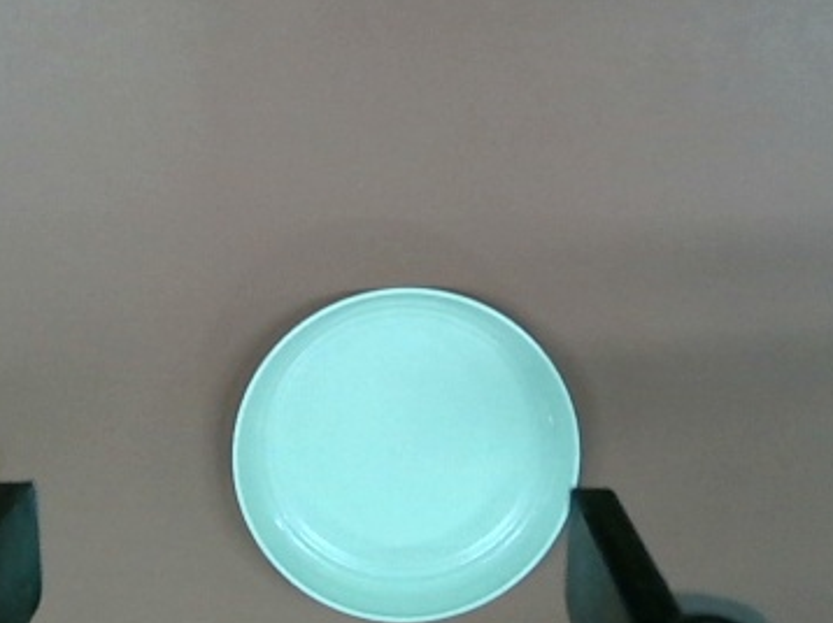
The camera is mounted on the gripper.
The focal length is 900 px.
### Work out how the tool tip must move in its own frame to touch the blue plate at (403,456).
3.4 centimeters to the right, 14.7 centimeters down and 35.7 centimeters forward.

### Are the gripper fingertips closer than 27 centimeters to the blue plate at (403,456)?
No.

